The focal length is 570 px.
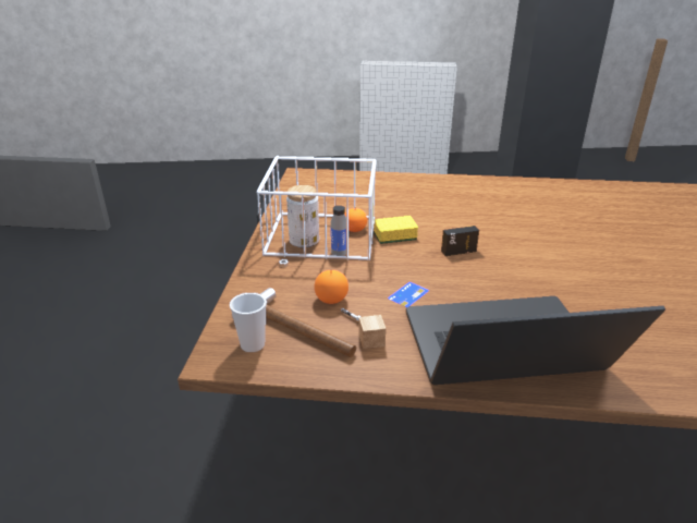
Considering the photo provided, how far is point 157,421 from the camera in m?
1.934

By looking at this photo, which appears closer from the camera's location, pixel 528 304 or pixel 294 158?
pixel 528 304

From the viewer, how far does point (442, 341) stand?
1127 millimetres

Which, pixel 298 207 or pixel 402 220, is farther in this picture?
pixel 402 220

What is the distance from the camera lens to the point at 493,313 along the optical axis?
1208 millimetres

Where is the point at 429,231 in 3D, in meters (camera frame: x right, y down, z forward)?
(0.220, -0.081, 1.543)

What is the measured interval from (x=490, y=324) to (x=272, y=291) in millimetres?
545

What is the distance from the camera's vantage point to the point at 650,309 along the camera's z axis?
2.939 ft

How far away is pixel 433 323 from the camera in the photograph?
3.869 feet

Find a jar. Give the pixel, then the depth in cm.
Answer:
(297, 217), 141.8 cm

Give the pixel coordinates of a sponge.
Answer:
(395, 229)

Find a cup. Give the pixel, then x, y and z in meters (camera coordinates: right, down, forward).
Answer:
[249, 321], at (-0.185, 0.114, 1.072)

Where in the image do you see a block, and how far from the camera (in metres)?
(371, 331), 1.109 metres

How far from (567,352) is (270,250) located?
0.770 m

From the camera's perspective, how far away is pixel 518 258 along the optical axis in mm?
1421

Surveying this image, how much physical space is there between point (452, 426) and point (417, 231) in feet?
2.551

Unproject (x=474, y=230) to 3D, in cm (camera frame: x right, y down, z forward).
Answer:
(31.2, -7.7, 141.5)

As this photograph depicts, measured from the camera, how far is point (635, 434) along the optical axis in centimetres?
188.3

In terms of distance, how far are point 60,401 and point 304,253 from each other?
119.9cm

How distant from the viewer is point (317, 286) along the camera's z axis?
1229 mm

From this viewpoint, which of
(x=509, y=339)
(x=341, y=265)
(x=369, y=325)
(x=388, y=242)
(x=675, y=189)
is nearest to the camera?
(x=509, y=339)
